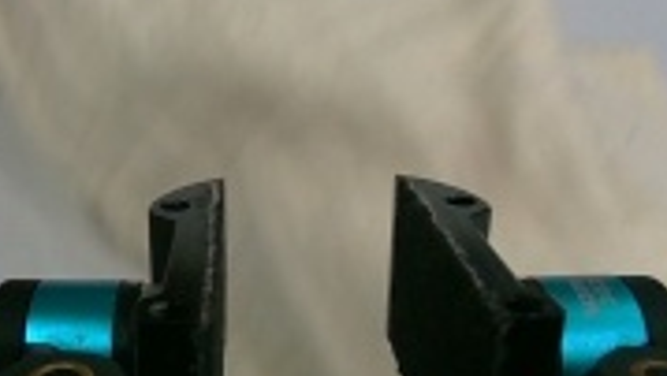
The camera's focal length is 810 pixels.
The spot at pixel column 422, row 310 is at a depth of 10 cm.
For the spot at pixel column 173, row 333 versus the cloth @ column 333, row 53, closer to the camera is the spot at pixel column 173, row 333.
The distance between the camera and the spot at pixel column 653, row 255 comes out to 23 cm.
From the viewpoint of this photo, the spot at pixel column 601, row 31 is 28 cm away.
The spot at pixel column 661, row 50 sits 28 cm from the camera.
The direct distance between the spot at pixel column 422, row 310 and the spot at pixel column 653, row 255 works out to 15 cm.
